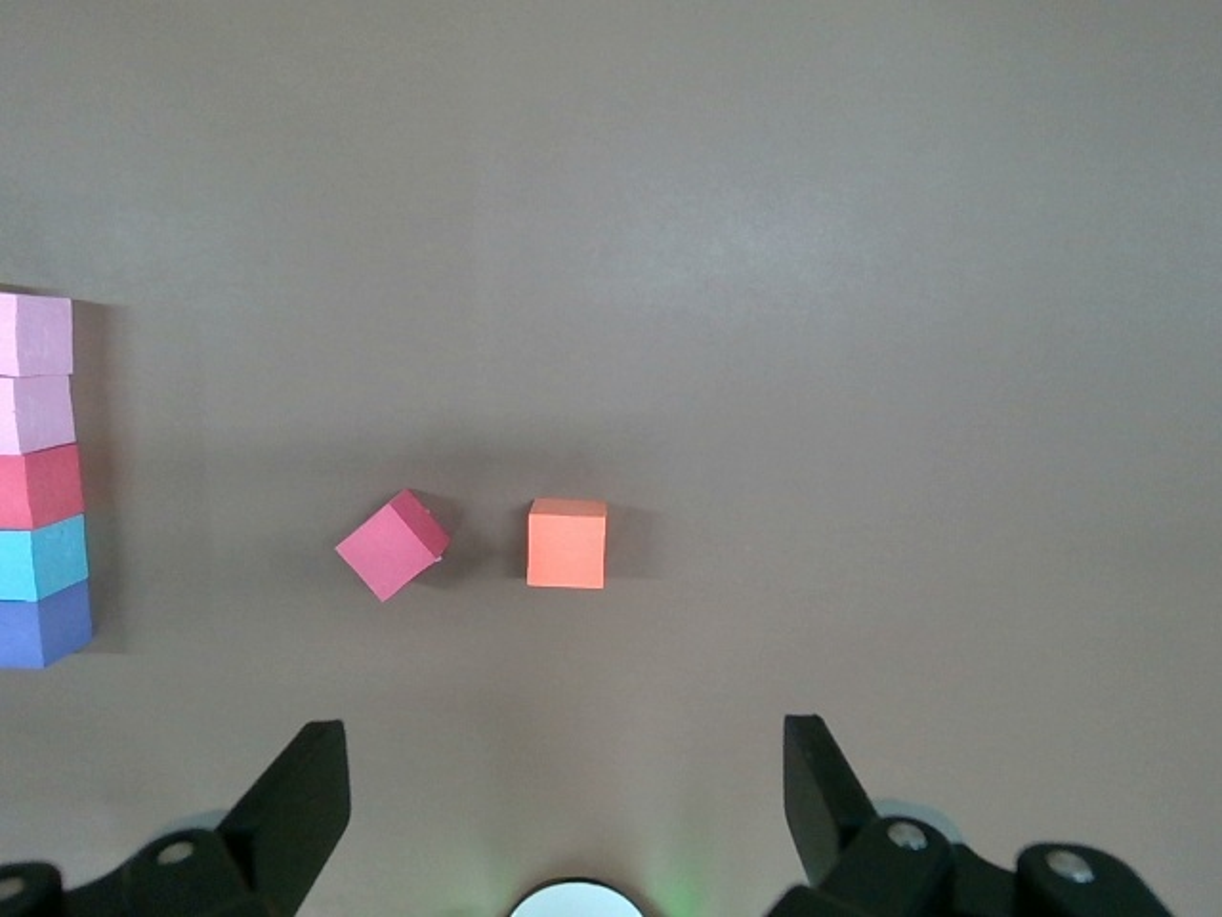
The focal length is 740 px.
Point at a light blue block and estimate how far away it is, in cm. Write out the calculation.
Position in the image: (44, 562)
Opposite edges: (39, 529), (45, 597)
Size in pixels = sqrt((45 - 39)**2 + (597 - 529)**2) = 68 px
Actual size ~ 5.7 cm
Distance from the camera = focal length * actual size / size in pixels = 740 * 5.7 / 68 = 62.0 cm
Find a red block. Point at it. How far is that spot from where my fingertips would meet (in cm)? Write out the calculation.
Where the fingertips would meet: pixel (566, 730), depth ~ 16.4 cm
Red block: pixel (41, 482), depth ~ 59.3 cm
Ahead = object depth - fingertip depth = 59.3 - 16.4 = 42.9 cm
Right of the fingertips ~ -45.5 cm
Down from the fingertips ~ -4.3 cm
Distance = sqrt(ahead**2 + right**2 + down**2) = sqrt(42.9**2 + (-45.5)**2 + (-4.3)**2) = 62.7 cm
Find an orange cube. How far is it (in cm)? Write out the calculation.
Position in the image: (566, 545)
Opposite edges: (530, 542), (604, 544)
Size in pixels = sqrt((604 - 530)**2 + (544 - 542)**2) = 74 px
Actual size ~ 5.9 cm
Distance from the camera = focal length * actual size / size in pixels = 740 * 5.9 / 74 = 59.0 cm
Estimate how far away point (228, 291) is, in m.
0.610
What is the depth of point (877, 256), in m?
0.610
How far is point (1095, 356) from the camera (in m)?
0.625
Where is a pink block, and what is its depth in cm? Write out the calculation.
Position in the image: (401, 543)
Opposite edges: (360, 575), (430, 516)
Size in pixels = sqrt((430 - 360)**2 + (575 - 516)**2) = 92 px
Actual size ~ 7.3 cm
Distance from the camera = focal length * actual size / size in pixels = 740 * 7.3 / 92 = 58.7 cm
